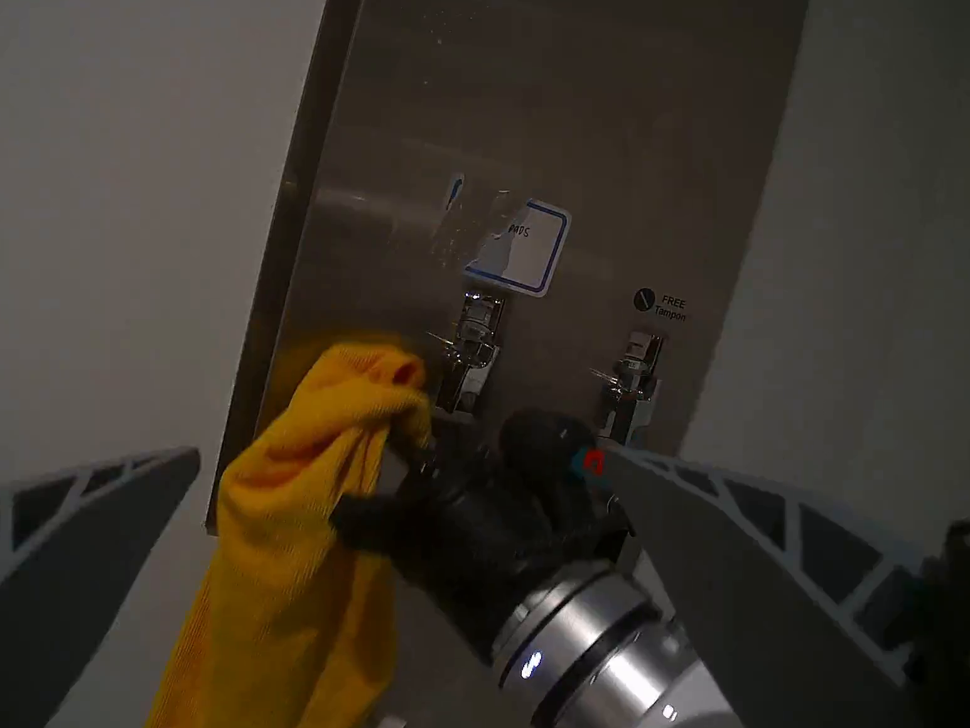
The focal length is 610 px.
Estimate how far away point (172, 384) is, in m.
0.408
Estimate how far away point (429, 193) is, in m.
0.369
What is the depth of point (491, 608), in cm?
25.5
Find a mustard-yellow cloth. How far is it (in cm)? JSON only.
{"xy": [280, 662], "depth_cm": 29.7}
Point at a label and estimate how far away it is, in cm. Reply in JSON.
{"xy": [515, 260], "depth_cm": 38.7}
